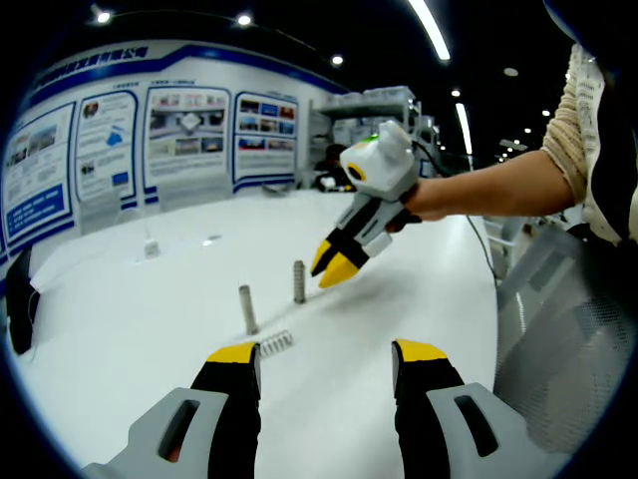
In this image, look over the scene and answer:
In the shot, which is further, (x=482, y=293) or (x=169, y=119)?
(x=169, y=119)

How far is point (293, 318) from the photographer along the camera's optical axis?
23.8 centimetres

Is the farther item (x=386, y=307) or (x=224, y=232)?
(x=224, y=232)

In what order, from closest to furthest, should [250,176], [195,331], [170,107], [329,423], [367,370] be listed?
[329,423]
[367,370]
[195,331]
[170,107]
[250,176]

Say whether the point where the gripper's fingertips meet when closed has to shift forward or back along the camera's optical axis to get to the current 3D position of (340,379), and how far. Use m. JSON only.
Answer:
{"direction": "forward", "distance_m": 0.045}

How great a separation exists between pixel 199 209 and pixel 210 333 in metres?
0.814

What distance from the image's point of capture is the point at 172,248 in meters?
0.408

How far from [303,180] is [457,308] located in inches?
60.88

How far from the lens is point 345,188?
1.353 m

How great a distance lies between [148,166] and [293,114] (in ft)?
6.279

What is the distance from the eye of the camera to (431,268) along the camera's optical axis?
36.8cm

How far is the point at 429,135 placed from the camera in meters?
2.733

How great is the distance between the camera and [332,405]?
135 mm

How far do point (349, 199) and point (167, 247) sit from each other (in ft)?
2.948

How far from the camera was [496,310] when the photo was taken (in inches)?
9.10

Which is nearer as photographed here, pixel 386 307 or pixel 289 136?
pixel 386 307

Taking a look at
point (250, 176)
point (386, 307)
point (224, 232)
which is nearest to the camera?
point (386, 307)

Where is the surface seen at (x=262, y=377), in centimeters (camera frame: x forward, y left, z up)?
(15.7, 5.3, -11.9)

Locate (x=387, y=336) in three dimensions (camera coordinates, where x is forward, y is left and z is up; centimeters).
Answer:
(21.1, -7.2, -10.2)

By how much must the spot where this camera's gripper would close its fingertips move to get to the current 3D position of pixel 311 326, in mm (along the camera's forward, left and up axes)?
(111, 15, -34)

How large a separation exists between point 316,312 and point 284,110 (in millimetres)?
2770

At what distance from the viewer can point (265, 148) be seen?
2298 mm

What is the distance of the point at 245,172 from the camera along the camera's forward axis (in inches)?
87.01

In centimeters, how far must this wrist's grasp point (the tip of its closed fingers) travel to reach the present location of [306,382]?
7.6

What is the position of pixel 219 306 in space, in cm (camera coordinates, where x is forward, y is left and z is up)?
(24.6, 13.4, -8.1)

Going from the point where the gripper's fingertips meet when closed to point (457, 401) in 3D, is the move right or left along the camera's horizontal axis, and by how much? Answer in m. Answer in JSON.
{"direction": "right", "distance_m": 0.044}

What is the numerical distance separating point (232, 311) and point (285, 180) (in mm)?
2624
